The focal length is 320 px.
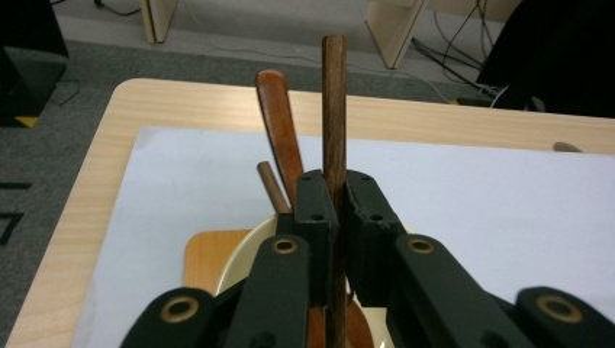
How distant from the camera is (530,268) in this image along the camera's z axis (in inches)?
10.10

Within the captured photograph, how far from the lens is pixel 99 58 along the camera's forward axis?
4.324 ft

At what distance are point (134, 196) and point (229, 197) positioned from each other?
0.069 meters

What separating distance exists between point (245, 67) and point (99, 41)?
25.65 inches

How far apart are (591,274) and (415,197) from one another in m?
0.158

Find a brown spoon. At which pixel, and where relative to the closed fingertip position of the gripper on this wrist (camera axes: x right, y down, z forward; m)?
(280, 123), offset (-0.023, -0.034, 0.050)

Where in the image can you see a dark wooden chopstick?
(334, 109)

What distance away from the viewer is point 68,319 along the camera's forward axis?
19.3cm

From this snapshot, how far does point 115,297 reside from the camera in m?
0.188

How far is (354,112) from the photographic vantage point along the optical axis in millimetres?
372

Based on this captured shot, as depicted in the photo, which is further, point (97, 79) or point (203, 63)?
point (203, 63)

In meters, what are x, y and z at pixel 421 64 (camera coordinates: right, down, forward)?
(0.673, -0.648, 1.839)

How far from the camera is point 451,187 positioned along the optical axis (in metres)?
0.299

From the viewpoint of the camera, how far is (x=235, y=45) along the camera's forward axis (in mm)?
1590

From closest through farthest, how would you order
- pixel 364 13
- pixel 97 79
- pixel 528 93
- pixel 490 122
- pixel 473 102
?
1. pixel 490 122
2. pixel 97 79
3. pixel 528 93
4. pixel 473 102
5. pixel 364 13

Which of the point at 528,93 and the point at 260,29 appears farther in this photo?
the point at 260,29

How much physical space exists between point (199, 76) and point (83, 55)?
47.8cm

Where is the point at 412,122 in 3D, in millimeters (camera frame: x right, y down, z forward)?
(129, -63, 381)

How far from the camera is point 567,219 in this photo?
0.301 m
